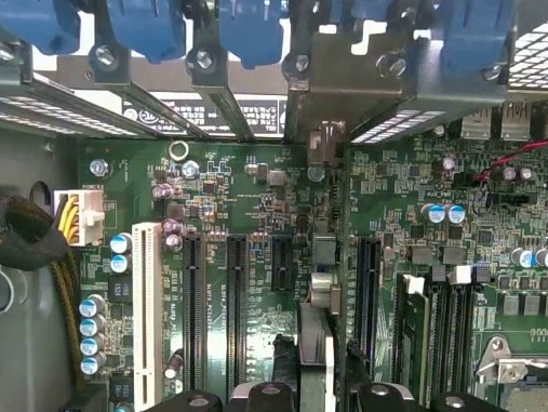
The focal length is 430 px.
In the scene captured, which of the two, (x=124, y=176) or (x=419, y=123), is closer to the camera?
(x=419, y=123)

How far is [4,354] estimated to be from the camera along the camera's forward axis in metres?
0.162

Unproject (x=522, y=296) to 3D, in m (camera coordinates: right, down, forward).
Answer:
(0.121, 0.044, 0.198)

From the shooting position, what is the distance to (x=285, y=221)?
20.1cm

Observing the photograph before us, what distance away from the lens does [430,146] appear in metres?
0.198

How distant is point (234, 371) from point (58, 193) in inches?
4.40

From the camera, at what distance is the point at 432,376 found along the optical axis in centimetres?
20.2

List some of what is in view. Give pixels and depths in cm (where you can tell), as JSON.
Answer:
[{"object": "motherboard", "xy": [470, 274], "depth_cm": 18.2}, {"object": "gpu", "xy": [318, 367]}]

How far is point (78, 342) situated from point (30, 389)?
0.095 feet

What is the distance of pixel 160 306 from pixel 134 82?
0.130 meters

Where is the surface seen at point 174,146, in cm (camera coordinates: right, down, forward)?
(-4.5, -2.7, 20.0)

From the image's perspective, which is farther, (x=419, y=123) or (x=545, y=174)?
(x=545, y=174)

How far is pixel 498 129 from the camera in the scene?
182mm

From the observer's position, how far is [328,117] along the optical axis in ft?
0.428

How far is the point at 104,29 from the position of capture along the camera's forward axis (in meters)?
0.088

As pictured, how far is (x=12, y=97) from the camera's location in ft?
0.350

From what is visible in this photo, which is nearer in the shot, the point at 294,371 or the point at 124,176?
the point at 294,371

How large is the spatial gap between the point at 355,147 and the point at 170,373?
0.135 meters
